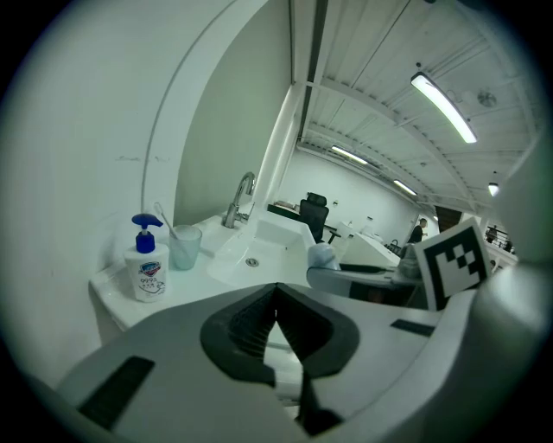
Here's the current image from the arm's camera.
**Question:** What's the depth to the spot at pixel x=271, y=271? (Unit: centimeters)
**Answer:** Depth: 60.3 cm.

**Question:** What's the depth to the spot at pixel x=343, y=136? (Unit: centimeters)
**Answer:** Depth: 296.4 cm.

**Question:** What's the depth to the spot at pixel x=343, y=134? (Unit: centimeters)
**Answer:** Depth: 292.3 cm.

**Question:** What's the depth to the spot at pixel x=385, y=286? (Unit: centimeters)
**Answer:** Depth: 8.6 cm.

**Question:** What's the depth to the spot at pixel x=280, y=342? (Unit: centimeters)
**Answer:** Depth: 18.9 cm.

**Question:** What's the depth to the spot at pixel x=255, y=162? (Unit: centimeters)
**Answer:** Depth: 139.5 cm.

